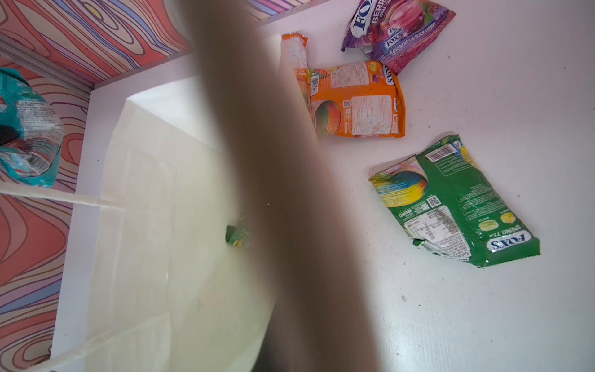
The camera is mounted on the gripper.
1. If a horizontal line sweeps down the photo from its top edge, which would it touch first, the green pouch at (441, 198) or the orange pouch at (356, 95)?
the orange pouch
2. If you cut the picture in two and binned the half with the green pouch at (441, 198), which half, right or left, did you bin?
right
